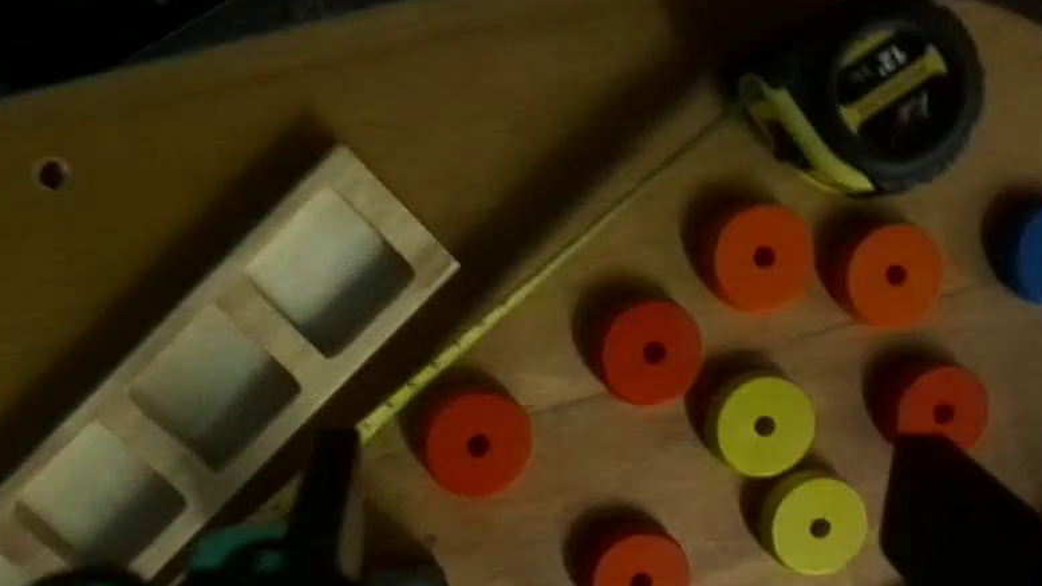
the red disc at (650, 345) width (real):
35 mm
distance from camera to the light wooden holder at (293, 311):
318 mm
spatial distance the red disc at (650, 345) to the light wooden holder at (293, 311):
120 mm
